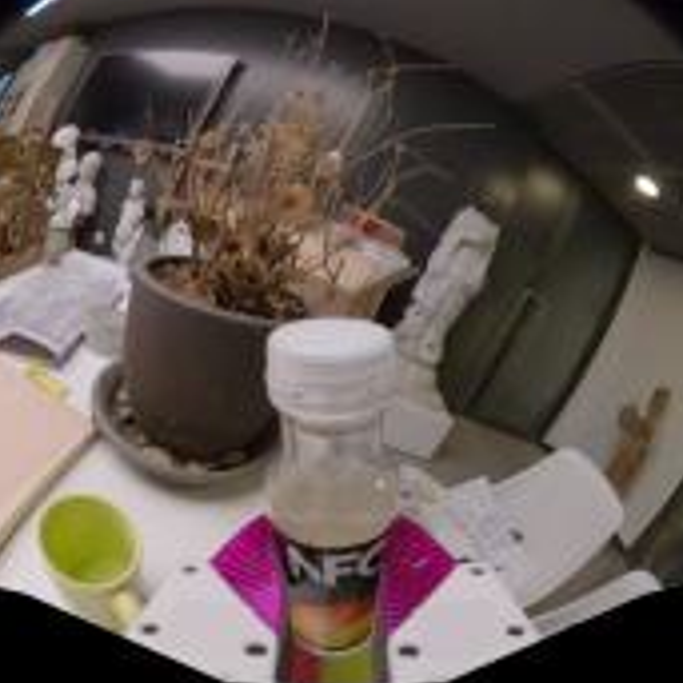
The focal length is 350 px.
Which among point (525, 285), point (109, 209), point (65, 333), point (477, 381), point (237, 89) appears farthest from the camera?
point (477, 381)

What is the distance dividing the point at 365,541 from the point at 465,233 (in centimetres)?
206.5

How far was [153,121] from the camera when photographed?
1.877 metres

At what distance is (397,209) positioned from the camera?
236.1cm

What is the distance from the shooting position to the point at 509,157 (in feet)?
7.360

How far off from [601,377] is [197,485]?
3739 millimetres

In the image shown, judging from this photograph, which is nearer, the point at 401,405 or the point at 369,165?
the point at 401,405

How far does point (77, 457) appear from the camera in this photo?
0.955ft

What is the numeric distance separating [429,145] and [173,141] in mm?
1825

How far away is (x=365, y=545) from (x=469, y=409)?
3258mm

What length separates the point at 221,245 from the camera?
0.334 meters

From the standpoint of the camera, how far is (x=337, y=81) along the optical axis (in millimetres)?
1954

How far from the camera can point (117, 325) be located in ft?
1.609

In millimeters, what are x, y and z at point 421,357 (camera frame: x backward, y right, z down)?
(-2139, 498, 93)

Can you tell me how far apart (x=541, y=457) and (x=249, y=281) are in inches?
144.82

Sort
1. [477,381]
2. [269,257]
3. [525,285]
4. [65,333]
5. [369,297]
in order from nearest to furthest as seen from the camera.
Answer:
1. [269,257]
2. [65,333]
3. [369,297]
4. [525,285]
5. [477,381]

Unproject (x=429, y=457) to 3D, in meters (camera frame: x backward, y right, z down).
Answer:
(-2.088, 0.564, 0.727)

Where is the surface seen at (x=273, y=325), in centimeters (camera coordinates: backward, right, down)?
(-32.6, -6.4, -1.6)

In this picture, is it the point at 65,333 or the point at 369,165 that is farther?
the point at 369,165

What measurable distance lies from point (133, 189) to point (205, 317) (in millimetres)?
2291

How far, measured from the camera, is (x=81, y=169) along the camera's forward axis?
5.910ft

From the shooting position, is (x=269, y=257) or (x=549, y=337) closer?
(x=269, y=257)

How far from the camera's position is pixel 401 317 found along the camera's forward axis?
2.650 meters
